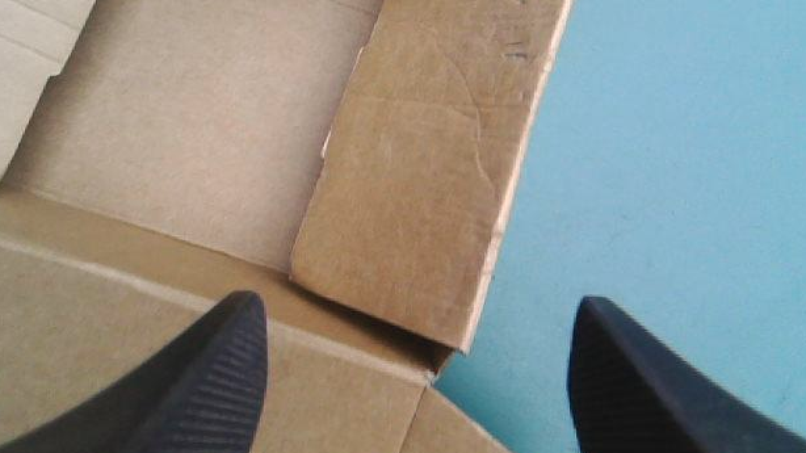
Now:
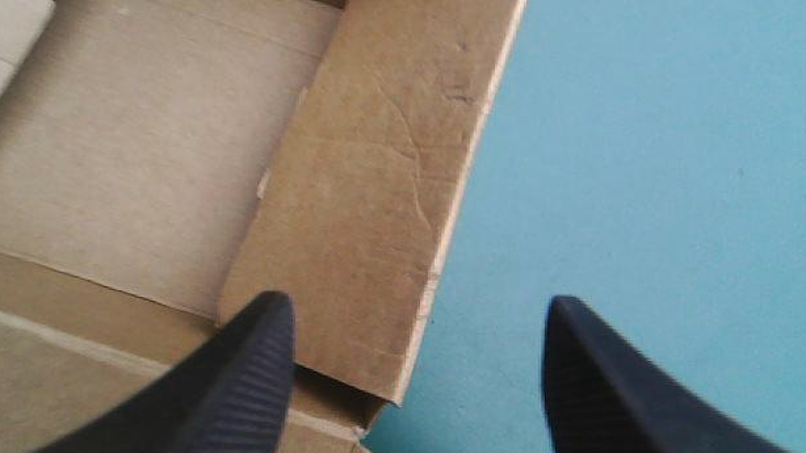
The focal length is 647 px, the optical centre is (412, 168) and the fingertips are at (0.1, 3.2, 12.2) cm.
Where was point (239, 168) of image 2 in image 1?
[301, 127]
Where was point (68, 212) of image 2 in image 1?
[142, 171]
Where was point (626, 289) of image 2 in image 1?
[690, 247]
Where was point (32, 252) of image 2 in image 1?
[112, 209]
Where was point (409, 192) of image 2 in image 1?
[470, 152]
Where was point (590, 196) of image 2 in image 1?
[655, 153]
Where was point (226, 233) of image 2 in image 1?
[292, 190]
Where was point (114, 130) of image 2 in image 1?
[178, 91]
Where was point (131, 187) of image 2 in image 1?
[199, 147]
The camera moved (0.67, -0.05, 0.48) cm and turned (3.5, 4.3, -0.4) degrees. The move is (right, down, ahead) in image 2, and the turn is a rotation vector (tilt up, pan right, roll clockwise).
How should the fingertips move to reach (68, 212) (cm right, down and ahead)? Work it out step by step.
Match in image 1: (142, 171)
Lens distortion: small, but there's too little parallax to triangulate reliably
Depth by eye ≈ 31.1 cm
Right of the camera ≈ -16.3 cm
Down from the camera ≈ 2.0 cm
From the fingertips = (right, down, depth) − fingertips = (-16.3, 2.0, 31.1) − (0.1, 3.2, 12.2) = (-16.4, -1.2, 18.9) cm
Between the fingers? no
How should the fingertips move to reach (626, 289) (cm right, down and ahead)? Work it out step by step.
Match in image 1: (690, 247)
Lens distortion: small, but there's too little parallax to triangulate reliably
Depth by eye ≈ 34.1 cm
Right of the camera = (x − centre x) × depth / focal length = (626 − 412) × 34.1 / 647 = 11.3 cm
Down from the camera = (y − centre y) × depth / focal length = (289 − 168) × 34.1 / 647 = 6.4 cm
From the fingertips = (right, down, depth) − fingertips = (11.3, 6.4, 34.1) − (0.1, 3.2, 12.2) = (11.2, 3.2, 21.9) cm
Between the fingers? no
